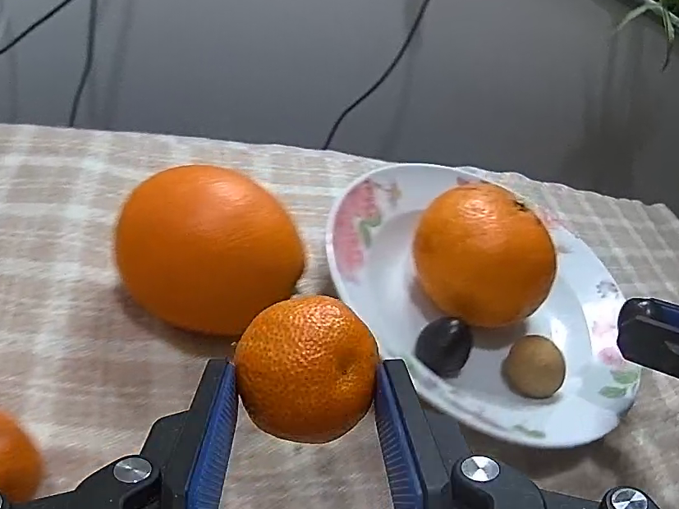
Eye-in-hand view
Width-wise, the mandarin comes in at 35 mm.
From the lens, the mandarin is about 110 mm away.
